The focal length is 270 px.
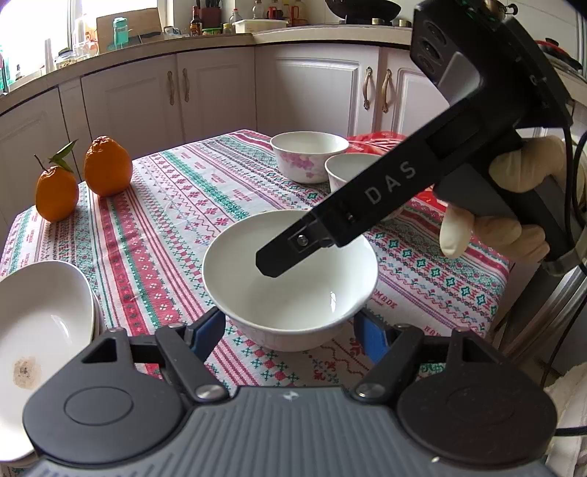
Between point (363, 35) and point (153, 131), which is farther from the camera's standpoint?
point (153, 131)

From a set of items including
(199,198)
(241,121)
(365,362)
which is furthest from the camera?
(241,121)

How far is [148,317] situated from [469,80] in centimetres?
26.4

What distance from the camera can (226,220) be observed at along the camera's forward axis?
30.1cm

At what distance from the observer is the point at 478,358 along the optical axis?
7.0cm

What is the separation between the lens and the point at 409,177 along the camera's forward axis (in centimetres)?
8.7

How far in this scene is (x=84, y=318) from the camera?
0.557 feet

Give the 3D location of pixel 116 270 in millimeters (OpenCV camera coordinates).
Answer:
(-173, 24, 233)

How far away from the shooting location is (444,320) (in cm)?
19.3

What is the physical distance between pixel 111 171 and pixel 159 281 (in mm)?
224

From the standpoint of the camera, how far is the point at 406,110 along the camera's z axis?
69.4 cm

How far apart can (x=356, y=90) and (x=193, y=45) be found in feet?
2.104

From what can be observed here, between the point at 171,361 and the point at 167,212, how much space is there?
28.0 centimetres

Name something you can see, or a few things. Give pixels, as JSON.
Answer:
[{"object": "wok", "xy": [361, 6]}]

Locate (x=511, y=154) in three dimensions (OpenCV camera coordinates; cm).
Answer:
(10.4, -4.3, 9.1)

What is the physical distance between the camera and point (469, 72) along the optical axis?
0.090m

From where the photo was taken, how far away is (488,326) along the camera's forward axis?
0.184m

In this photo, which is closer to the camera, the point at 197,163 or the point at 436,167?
the point at 436,167
